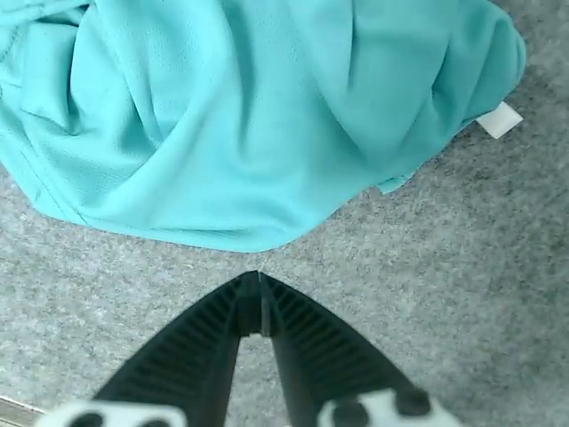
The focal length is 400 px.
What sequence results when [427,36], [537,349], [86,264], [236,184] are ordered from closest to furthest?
[427,36] → [236,184] → [86,264] → [537,349]

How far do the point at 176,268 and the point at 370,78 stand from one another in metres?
0.131

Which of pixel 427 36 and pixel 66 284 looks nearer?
pixel 427 36

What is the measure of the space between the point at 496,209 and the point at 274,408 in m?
0.168

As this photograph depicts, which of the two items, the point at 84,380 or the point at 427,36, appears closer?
the point at 427,36

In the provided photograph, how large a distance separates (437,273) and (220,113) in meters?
0.139

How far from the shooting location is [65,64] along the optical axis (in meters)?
0.161

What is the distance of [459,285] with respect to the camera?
0.701 feet

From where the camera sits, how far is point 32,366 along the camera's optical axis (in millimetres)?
230

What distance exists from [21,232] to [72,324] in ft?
0.186

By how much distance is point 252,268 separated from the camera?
0.683 ft

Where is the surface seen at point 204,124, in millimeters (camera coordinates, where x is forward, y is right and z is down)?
(152, -30, -34)

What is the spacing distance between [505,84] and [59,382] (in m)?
0.274

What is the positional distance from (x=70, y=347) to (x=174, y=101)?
0.510 feet

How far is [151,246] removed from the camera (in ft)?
0.668

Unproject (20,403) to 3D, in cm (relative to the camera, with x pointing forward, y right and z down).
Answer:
(23.8, -15.6, 11.3)

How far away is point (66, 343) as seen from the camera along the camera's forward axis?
0.225 m

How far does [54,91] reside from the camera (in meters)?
0.162

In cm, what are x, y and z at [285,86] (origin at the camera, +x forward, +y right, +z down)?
(15.6, 0.1, -5.0)

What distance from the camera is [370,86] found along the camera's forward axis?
14.9 centimetres

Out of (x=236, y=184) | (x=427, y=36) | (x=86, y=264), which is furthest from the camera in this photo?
(x=86, y=264)

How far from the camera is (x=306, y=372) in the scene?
8.9cm

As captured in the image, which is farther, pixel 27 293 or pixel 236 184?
pixel 27 293
